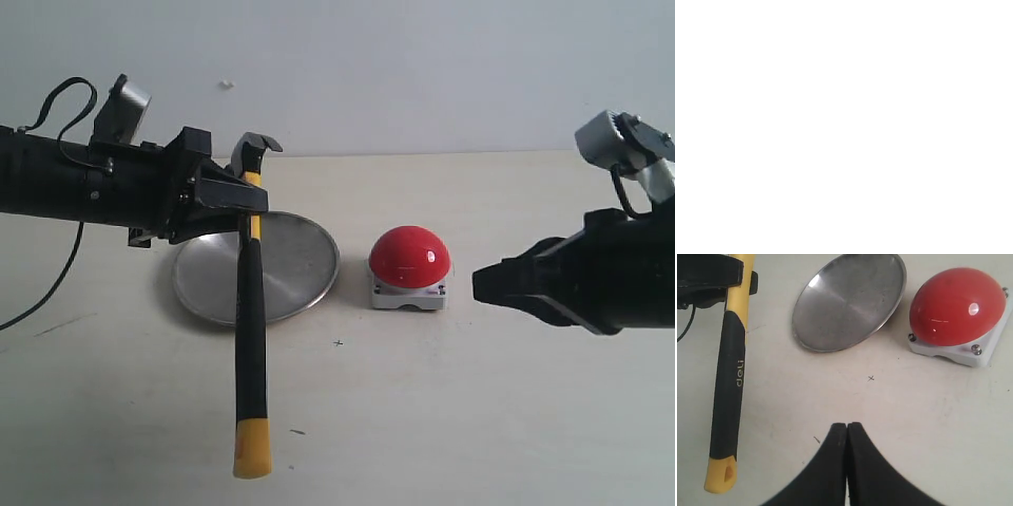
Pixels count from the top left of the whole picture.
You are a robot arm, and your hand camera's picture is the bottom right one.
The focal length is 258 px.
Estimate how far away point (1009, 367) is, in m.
0.258
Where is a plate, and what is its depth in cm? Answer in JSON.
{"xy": [850, 301], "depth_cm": 42.0}
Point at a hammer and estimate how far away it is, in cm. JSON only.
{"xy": [730, 380], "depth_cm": 22.1}
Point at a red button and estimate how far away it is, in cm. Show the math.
Pixel: (958, 306)
Endpoints: (911, 302), (1004, 325)
Size in pixels = √((1004 − 911)² + (325 − 302)²) = 96 px
Real size ≈ 9.7 cm
Distance = focal length × real size ÷ size in pixels = 258 × 9.7 ÷ 96 = 26.1 cm
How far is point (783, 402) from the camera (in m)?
0.397
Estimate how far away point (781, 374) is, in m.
0.429
